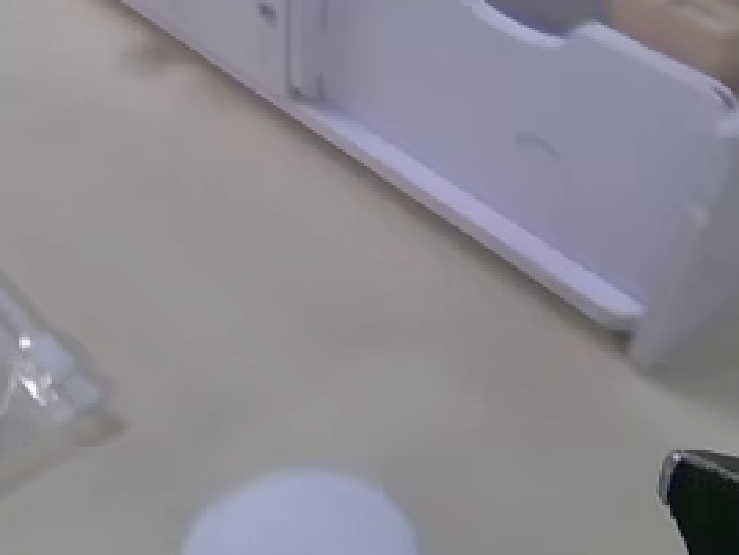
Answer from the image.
distance between the point at (x=106, y=462) and the point at (x=188, y=164) (mm) ... 105
nearer the camera, the point at (x=431, y=346) or the point at (x=106, y=462) ... point at (x=106, y=462)
measured depth of the point at (x=12, y=260) (mm) ... 271
the point at (x=591, y=106) camera depth (mm) ... 242
range the point at (x=12, y=260) to the point at (x=194, y=200) (mm) ... 52
d(the point at (x=591, y=106), the point at (x=431, y=346)) (mm) ... 65
distance from camera to the point at (x=194, y=200) (mm) ... 295
